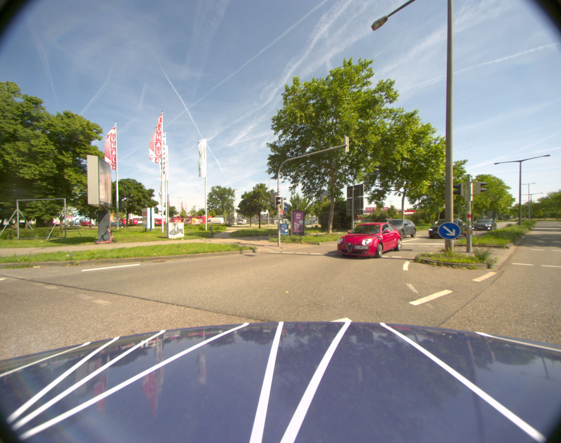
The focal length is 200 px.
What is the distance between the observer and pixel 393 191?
26.4 m

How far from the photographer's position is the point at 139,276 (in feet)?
20.6

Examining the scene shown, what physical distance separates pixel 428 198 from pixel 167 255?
1507 inches

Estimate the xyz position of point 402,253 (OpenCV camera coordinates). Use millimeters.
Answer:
(5950, 1476, 9666)

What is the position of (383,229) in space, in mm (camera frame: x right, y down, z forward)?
(4654, 247, 8974)

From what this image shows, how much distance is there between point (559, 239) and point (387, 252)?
18061 mm

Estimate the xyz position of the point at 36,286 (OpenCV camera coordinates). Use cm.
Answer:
(-663, 171, 533)

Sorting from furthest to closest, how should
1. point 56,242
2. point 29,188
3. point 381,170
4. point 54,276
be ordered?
point 29,188
point 381,170
point 56,242
point 54,276

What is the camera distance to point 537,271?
248 inches

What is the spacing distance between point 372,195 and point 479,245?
16580 millimetres

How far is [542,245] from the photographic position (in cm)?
1180

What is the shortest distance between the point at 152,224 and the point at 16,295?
15832mm

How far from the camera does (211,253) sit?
9.20 m

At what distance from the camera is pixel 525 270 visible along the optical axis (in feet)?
21.1

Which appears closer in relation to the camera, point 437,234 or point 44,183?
point 437,234

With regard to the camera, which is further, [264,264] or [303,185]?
[303,185]

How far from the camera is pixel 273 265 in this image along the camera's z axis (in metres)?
7.63

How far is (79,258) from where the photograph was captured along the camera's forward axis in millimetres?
8148

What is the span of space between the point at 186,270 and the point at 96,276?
263cm

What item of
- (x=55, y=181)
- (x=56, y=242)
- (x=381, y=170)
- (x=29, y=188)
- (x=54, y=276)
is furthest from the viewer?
(x=55, y=181)

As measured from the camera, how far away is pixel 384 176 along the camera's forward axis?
24.2 meters

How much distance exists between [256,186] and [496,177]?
76275 millimetres
